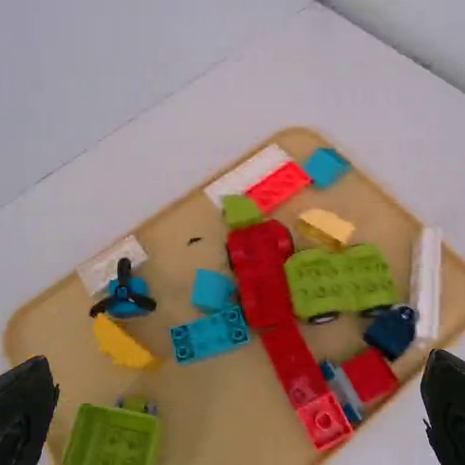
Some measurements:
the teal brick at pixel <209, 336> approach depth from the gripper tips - 18.1 cm.
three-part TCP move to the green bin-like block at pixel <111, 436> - Left: 9.7 cm, down: 19.6 cm and forward: 12.4 cm.
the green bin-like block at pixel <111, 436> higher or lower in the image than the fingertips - Lower.
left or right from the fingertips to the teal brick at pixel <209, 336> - Left.
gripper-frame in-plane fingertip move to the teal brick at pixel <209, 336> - Left: 2.3 cm and down: 14.5 cm.
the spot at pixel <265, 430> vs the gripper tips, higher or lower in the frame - Lower.
